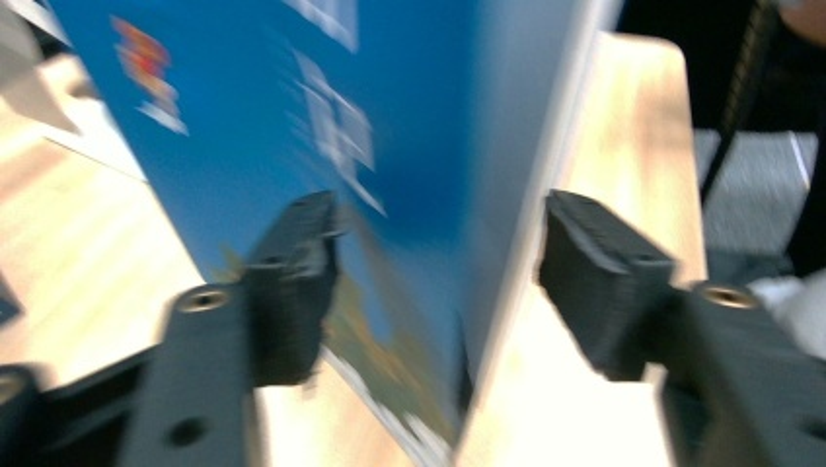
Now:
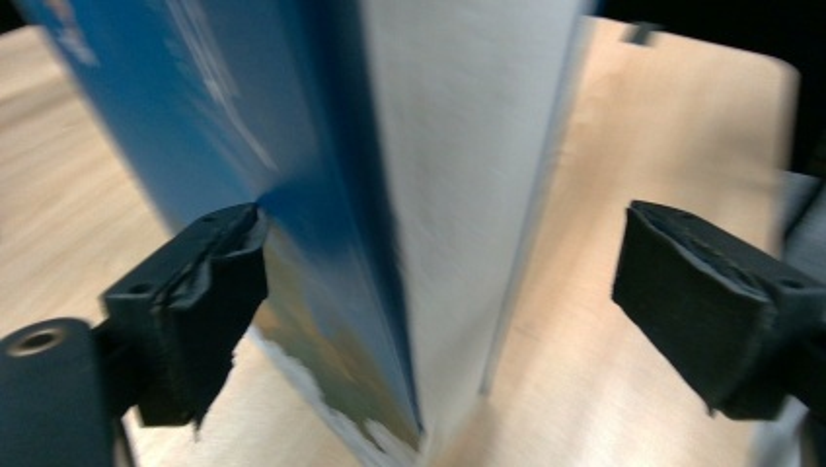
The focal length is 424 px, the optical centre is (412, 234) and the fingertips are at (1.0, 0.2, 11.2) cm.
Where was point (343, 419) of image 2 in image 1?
[387, 412]
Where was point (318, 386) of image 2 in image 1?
[366, 385]
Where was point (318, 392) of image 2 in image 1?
[366, 389]
